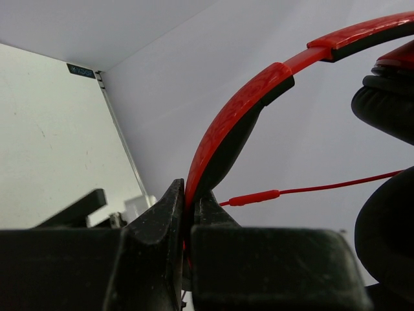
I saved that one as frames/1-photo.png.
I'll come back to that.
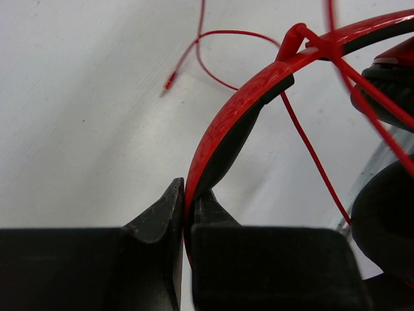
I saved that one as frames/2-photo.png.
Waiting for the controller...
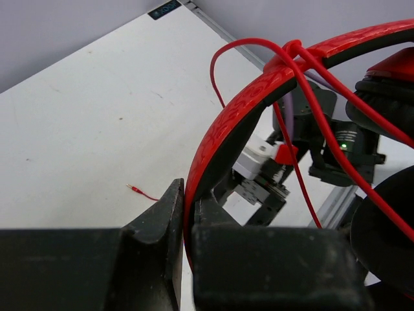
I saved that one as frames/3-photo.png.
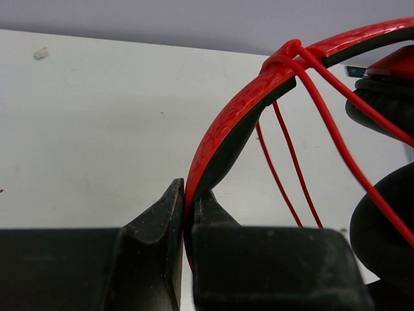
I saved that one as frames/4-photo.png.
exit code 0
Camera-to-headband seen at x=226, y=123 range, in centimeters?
10.6 centimetres

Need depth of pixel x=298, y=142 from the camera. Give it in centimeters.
55.9 centimetres

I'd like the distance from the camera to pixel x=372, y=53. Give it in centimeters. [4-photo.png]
63.2 centimetres

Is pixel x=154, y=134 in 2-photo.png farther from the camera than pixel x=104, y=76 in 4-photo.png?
no

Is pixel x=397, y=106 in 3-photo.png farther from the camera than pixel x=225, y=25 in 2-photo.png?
no

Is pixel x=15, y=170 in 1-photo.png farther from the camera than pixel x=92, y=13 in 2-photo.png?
yes

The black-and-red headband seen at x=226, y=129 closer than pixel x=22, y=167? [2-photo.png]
yes

